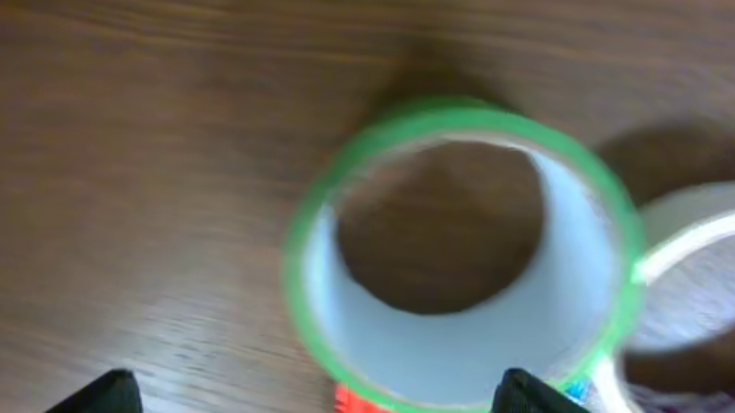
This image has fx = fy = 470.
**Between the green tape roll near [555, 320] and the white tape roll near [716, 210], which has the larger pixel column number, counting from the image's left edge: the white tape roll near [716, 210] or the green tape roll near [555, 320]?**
the white tape roll

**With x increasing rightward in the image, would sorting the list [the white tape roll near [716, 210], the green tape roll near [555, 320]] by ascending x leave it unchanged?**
no

